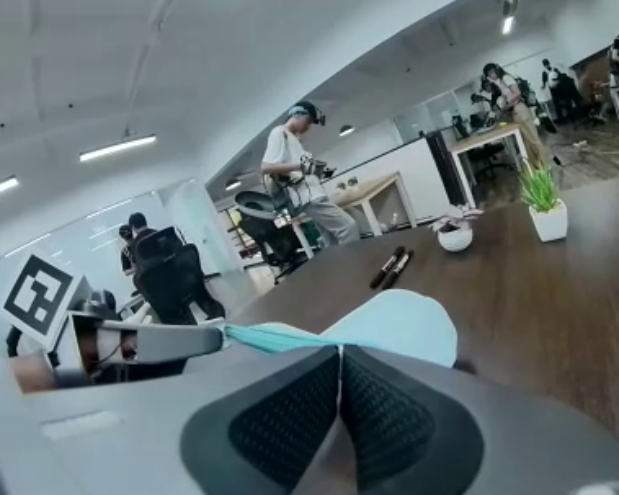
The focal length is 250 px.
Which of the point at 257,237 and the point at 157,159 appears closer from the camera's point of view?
the point at 257,237

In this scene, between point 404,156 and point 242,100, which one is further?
point 242,100

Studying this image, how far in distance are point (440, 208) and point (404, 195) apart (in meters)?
0.432

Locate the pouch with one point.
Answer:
[399,322]

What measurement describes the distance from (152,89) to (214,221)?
2.860 meters

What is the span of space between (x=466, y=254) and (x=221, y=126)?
15.540 feet

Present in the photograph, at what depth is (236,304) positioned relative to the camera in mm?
3332

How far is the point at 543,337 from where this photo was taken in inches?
6.55

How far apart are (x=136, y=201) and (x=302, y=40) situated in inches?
164.93

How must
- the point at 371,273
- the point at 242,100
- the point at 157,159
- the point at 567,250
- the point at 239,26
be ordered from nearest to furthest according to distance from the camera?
the point at 567,250
the point at 371,273
the point at 239,26
the point at 242,100
the point at 157,159

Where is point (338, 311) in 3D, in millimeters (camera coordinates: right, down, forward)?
(50, 113, 429)

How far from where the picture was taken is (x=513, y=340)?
0.187m

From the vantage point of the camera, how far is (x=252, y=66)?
3.106 meters

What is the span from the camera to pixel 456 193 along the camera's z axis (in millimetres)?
2352

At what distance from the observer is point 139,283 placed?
55.34 inches

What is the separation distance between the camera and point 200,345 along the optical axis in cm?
20.4

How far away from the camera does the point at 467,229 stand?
36.9 cm

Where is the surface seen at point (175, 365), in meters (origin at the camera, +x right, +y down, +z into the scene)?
(-0.118, 0.103, 0.198)
